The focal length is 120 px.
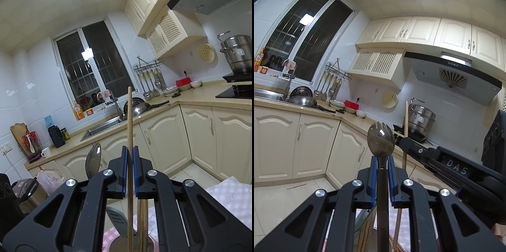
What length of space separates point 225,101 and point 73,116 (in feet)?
5.213

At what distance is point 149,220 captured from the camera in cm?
24.0

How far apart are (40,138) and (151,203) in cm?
145.9

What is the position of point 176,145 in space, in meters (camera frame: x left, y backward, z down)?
(-0.513, -1.125, 0.196)

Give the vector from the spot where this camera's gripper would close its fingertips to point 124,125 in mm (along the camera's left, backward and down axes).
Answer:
(20, -858, -37)

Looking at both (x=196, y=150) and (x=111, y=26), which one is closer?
(x=196, y=150)

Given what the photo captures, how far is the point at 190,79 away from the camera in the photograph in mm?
1351

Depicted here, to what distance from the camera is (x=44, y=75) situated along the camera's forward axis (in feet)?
4.124

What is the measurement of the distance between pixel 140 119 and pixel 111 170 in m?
0.937

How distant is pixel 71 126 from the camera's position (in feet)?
4.833

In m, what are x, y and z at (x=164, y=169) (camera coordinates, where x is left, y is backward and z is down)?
(-0.410, -1.167, 0.472)

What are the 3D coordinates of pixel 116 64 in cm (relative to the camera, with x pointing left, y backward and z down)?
(13.5, -151.3, -85.2)

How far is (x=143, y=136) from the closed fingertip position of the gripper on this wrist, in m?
0.923

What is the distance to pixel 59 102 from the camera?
4.532ft

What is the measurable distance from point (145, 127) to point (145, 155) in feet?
0.875

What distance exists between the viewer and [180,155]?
1.167 meters

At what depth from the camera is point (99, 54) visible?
1.442m

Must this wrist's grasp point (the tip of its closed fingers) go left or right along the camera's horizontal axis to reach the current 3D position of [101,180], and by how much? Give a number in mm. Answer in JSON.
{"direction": "left", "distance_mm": 23}

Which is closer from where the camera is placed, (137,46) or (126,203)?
(126,203)

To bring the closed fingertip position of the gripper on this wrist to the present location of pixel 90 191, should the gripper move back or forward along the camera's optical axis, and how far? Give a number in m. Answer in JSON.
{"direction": "back", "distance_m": 0.069}

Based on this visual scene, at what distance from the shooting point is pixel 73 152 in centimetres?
96.7

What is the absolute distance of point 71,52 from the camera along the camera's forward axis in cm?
136.8

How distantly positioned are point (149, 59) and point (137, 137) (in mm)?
1134

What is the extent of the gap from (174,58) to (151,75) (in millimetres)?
501

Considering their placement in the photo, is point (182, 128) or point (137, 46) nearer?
point (182, 128)
